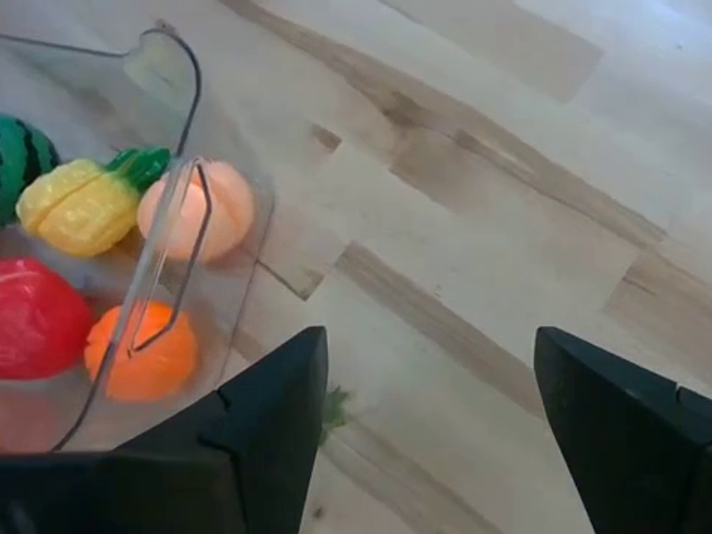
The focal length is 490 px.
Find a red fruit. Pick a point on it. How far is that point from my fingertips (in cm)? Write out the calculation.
Where the fingertips would meet: pixel (446, 348), depth ~ 10.9 cm
Red fruit: pixel (20, 318), depth ~ 22.7 cm
Ahead = object depth - fingertip depth = 22.7 - 10.9 = 11.8 cm
Right of the fingertips ~ -19.1 cm
Down from the fingertips ~ 0.7 cm
Distance = sqrt(ahead**2 + right**2 + down**2) = sqrt(11.8**2 + (-19.1)**2 + 0.7**2) = 22.5 cm
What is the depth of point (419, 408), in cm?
24.6
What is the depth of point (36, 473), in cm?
3.4
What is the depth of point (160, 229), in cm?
23.8
